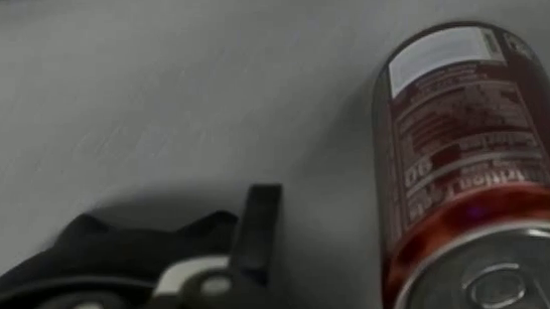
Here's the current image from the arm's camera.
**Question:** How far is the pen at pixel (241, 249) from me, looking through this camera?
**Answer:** Not in frame.

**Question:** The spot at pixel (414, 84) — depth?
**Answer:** About 20.3 centimeters.

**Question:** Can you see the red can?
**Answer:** Yes.

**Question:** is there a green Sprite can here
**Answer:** No.

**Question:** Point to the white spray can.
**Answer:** White spray can not found.

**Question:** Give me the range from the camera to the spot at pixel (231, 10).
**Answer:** About 23.1 centimeters.

